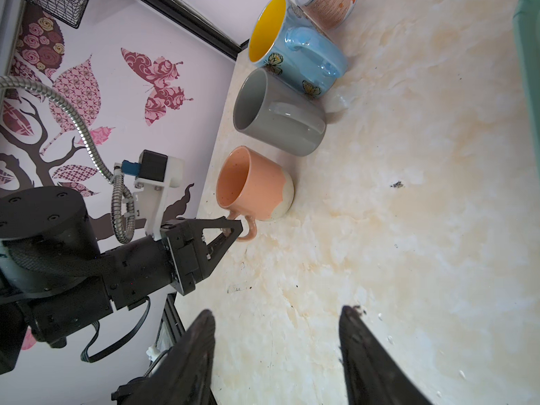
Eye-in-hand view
Ranking the objects by how close they appear to the image's bottom edge, closest first, does the peach speckled mug at [255, 185] rank above the grey mug at [276, 116]? Answer: Yes.
With scissors working down from the picture's top, which of the grey mug at [276, 116] or the peach speckled mug at [255, 185] do they reach first? Answer: The grey mug.
